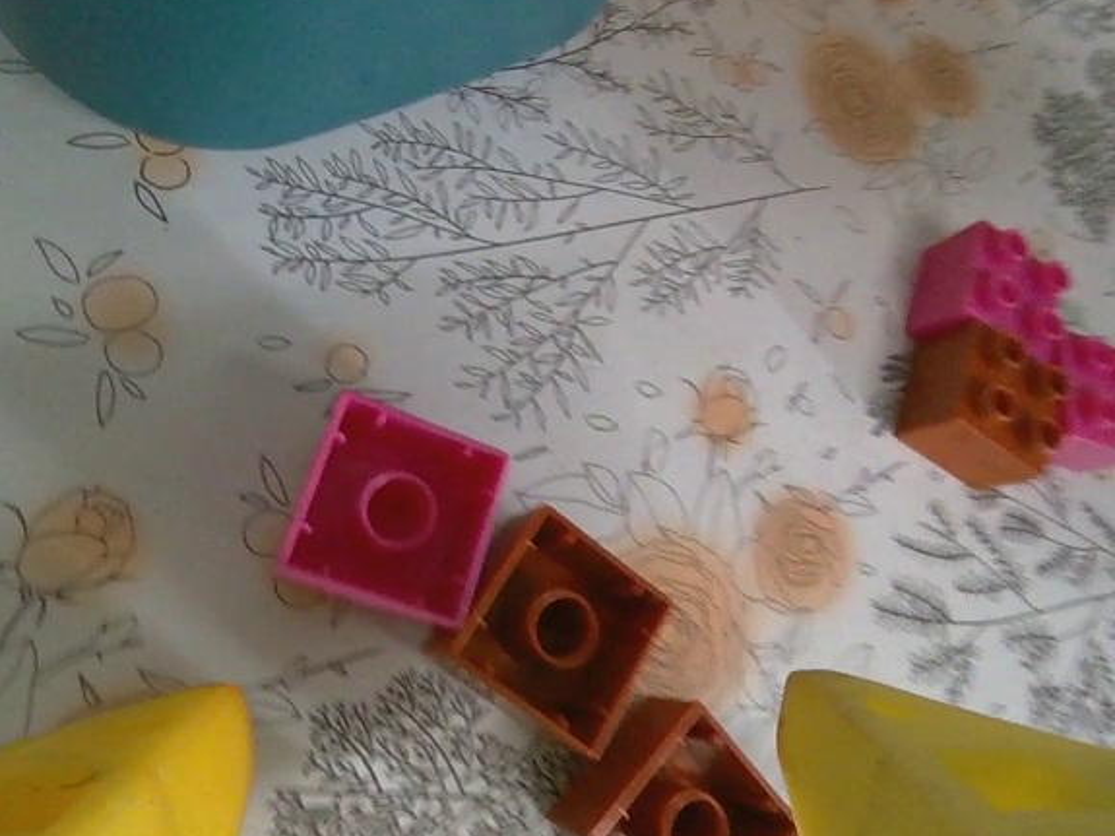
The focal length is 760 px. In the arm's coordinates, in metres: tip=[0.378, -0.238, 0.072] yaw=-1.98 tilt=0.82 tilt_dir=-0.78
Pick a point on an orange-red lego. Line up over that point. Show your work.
Orange-red lego: at (557, 627)
Going straight down, the gripper lands at: (413, 701)
Offset right in the picture ≈ 0.022 m
Offset up in the picture ≈ 0.012 m
Picture right, in the arm's axes = (cos(yaw), sin(yaw)) = (cos(-1.98), sin(-1.98)) = (-0.398, -0.917)
Picture up, in the arm's axes = (-sin(yaw), cos(yaw)) = (0.917, -0.398)
Move = offset right * picture right + offset up * picture up = 0.022 * (-0.398, -0.917) + 0.012 * (0.917, -0.398) = (0.002, -0.025) m
Goal = tip + move = (0.378, -0.238) + (0.002, -0.025) = (0.380, -0.263) m
Distance to move = sqrt(0.002^2 + (-0.025)^2) = 0.025 m
Lined up before the move (within 0.02 m)? 0.025 >= 0.02, so no
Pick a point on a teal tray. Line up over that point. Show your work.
Teal tray: at (282, 41)
Going straight down, the gripper lands at: (413, 701)
Offset right in the picture ≈ -0.035 m
Offset up in the picture ≈ 0.097 m
Picture right, in the arm's axes = (cos(yaw), sin(yaw)) = (cos(-1.98), sin(-1.98)) = (-0.398, -0.917)
Picture up, in the arm's axes = (-sin(yaw), cos(yaw)) = (0.917, -0.398)
Move = offset right * picture right + offset up * picture up = -0.035 * (-0.398, -0.917) + 0.097 * (0.917, -0.398) = (0.103, -0.007) m
Goal = tip + move = (0.378, -0.238) + (0.103, -0.007) = (0.481, -0.245) m
Distance to move = sqrt(0.103^2 + (-0.007)^2) = 0.103 m
Lined up before the move (within 0.02 m)? 0.103 >= 0.02, so no
